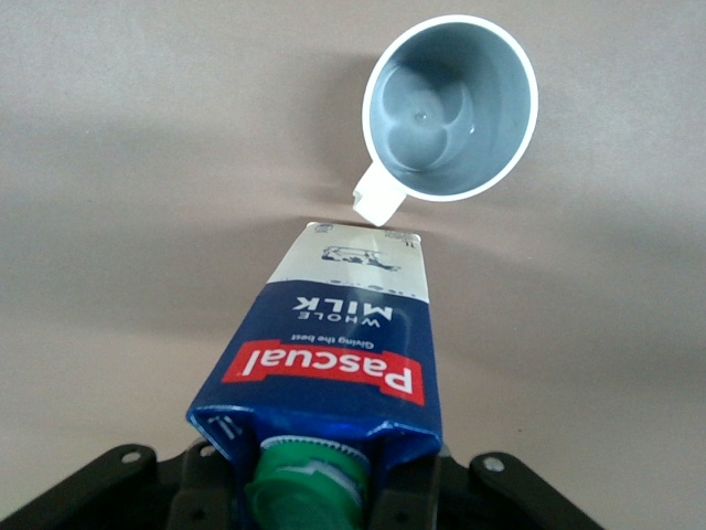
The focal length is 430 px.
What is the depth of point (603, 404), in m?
0.359
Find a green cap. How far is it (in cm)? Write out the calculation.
Pixel: (310, 485)
Opposite edges: (250, 483), (366, 483)
Apparent size = 366 - 250 = 116 px
Actual size ≈ 2.8 cm
Depth = focal length · actual size / apparent size = 430 · 2.8 / 116 = 10.4 cm
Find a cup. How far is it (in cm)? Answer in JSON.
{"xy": [449, 99], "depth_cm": 28.1}
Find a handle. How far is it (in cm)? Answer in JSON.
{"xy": [378, 195], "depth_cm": 22.3}
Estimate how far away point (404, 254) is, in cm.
20.7
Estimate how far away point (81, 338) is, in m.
0.339
